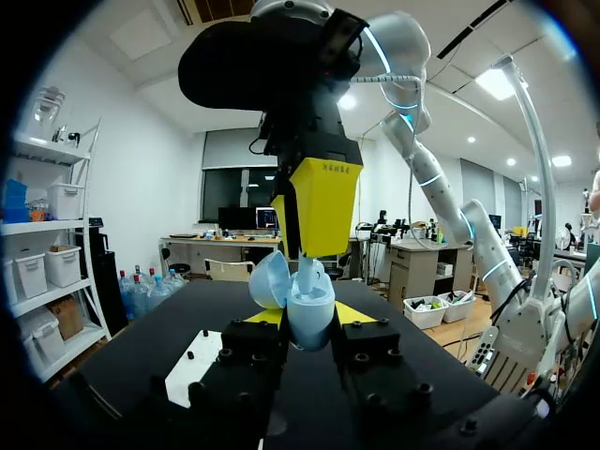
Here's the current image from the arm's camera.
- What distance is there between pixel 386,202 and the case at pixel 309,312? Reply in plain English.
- Going straight from pixel 386,202 to the case at pixel 309,312 covers 10.6 feet.
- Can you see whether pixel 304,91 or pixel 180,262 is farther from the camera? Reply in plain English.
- Between pixel 304,91 and pixel 180,262, the more distant from the lens is pixel 180,262.
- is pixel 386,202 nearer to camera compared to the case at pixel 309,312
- No.
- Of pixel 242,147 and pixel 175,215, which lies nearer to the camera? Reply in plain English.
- Of pixel 242,147 and pixel 175,215, the lower depth value goes to pixel 175,215.
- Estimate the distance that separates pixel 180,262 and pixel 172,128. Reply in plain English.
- In the real scene, pixel 180,262 and pixel 172,128 are separated by 6.8 feet, point to point.
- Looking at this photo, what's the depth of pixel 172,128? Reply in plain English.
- Seen from the camera, pixel 172,128 lies at a depth of 7.0 feet.
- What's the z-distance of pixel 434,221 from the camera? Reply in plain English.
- In this image, the depth of pixel 434,221 is roughly 8.0 feet.
